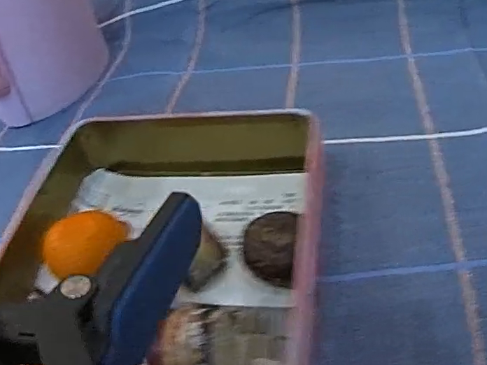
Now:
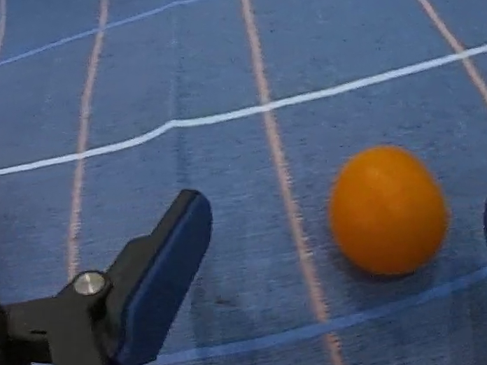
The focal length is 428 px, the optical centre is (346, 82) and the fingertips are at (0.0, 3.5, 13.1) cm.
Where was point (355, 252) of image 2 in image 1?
out of view
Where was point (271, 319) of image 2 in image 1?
out of view
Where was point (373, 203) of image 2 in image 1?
out of view
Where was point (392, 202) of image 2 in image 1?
out of view
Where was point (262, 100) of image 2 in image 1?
out of view
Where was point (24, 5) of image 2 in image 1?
[320, 23]
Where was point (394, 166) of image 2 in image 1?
out of view
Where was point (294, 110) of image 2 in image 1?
out of view
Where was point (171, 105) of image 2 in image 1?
out of view
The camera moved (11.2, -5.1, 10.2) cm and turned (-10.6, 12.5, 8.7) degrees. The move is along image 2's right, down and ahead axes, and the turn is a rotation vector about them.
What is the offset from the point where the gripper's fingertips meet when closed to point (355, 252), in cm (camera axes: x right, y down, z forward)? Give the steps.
Same point in image 1: out of view, so can't triangulate
Depth by eye ≈ 11.5 cm
Right of the camera ≈ 0.3 cm
Down from the camera ≈ 4.8 cm
Offset = (right, down, depth) - fingertips = (0.3, 4.8, 11.5) - (0.0, 3.5, 13.1) = (0.3, 1.3, -1.6) cm
If I closed now, would that point be between the fingertips? yes
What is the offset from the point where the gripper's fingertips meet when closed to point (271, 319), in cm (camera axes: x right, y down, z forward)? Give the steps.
Same point in image 1: out of view, so can't triangulate
Depth by eye ≈ 11.6 cm
Right of the camera ≈ -2.3 cm
Down from the camera ≈ 7.3 cm
Offset = (right, down, depth) - fingertips = (-2.3, 7.3, 11.6) - (0.0, 3.5, 13.1) = (-2.3, 3.8, -1.5) cm
If I closed now, would that point be between the fingertips? no
